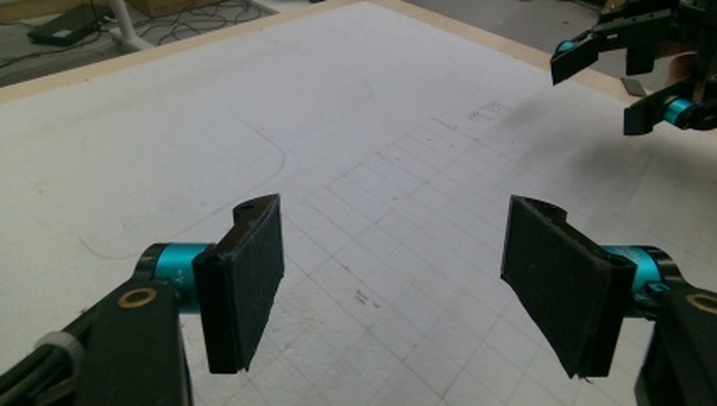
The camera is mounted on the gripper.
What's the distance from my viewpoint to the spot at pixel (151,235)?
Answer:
22.7 centimeters or so.
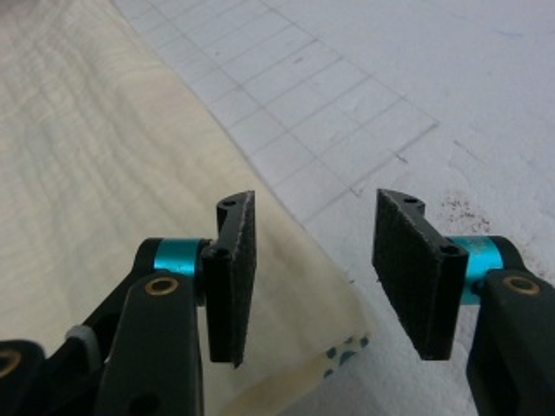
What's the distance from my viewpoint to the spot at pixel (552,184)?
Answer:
13.0 centimeters or so.
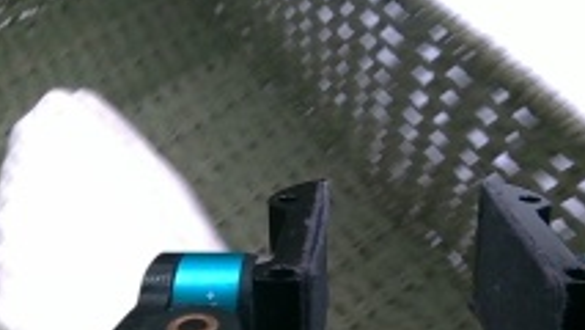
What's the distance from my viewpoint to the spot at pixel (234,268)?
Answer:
8.4 centimeters or so.
